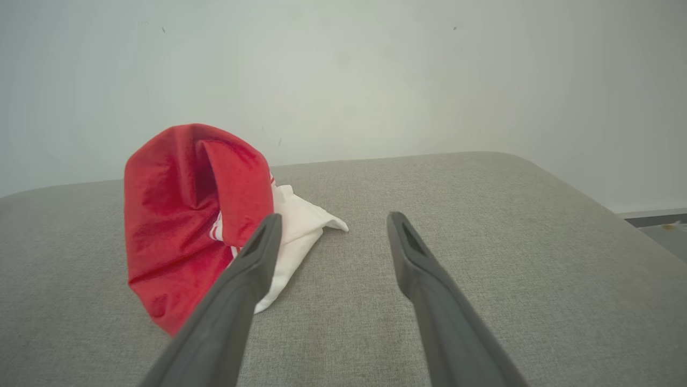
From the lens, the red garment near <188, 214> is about 21.0 centimeters away.
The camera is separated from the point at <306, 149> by 62.8 centimeters.
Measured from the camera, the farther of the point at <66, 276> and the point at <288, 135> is the point at <288, 135>.
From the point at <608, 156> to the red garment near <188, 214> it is 91.4 centimeters.
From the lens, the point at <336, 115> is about 59.0 centimeters away.
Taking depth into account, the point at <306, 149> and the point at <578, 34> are 61.7 centimeters apart.
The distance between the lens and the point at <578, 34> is 50.5 centimeters.
